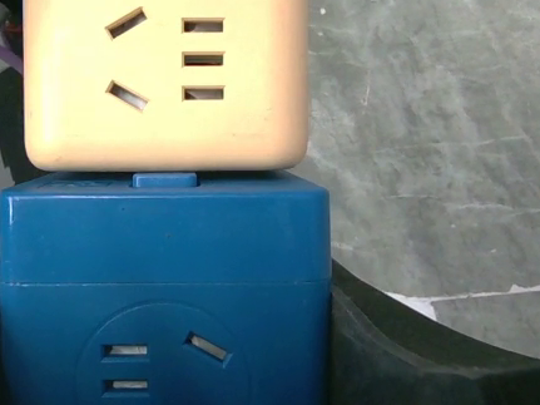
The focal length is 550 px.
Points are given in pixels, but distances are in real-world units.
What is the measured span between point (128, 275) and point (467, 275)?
21.0 centimetres

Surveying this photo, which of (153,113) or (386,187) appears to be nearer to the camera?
(153,113)

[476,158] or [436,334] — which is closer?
[436,334]

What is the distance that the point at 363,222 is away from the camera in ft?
0.926

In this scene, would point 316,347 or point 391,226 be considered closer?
point 316,347

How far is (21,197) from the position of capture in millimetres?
89

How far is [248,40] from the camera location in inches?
3.94

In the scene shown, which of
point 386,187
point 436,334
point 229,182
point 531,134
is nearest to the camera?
point 436,334

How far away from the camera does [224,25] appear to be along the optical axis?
99 millimetres

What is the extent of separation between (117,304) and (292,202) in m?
0.035

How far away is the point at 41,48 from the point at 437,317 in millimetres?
232

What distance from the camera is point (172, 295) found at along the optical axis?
94 mm

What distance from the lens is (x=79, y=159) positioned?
98 millimetres

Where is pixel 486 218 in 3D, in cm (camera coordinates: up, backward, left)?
(-0.7, -26.0, -9.6)

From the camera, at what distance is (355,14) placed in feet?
0.878

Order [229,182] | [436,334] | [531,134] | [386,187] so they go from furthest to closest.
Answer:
1. [386,187]
2. [531,134]
3. [229,182]
4. [436,334]

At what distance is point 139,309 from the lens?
93mm

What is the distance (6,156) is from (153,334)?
33.1 centimetres

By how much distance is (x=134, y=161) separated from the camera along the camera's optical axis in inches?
3.93

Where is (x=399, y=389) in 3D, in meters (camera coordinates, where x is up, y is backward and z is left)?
(-0.022, -0.070, -0.015)

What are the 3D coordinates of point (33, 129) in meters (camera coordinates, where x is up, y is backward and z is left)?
(0.014, -0.098, 0.045)
